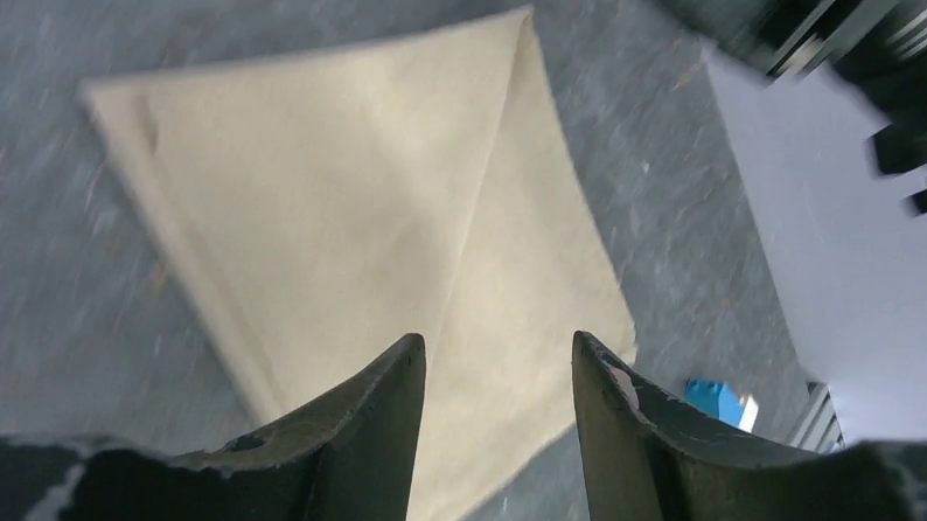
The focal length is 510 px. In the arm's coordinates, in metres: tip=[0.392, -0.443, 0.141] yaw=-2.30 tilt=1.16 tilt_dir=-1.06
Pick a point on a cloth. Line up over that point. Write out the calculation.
Cloth: at (348, 175)
Going straight down, the gripper lands at: (344, 354)
Offset right in the picture ≈ -0.003 m
Offset up in the picture ≈ 0.089 m
Picture right, in the arm's axes = (cos(yaw), sin(yaw)) = (cos(-2.30), sin(-2.30)) = (-0.666, -0.746)
Picture up, in the arm's axes = (-sin(yaw), cos(yaw)) = (0.746, -0.666)
Move = offset right · picture right + offset up · picture up = -0.003 · (-0.666, -0.746) + 0.089 · (0.746, -0.666) = (0.068, -0.057) m
Target = tip + move = (0.392, -0.443) + (0.068, -0.057) = (0.460, -0.500) m
Distance to move = √(0.068² + (-0.057)²) = 0.089 m
Lined up already (within 0.02 m)? 0.089 ≥ 0.02, so no
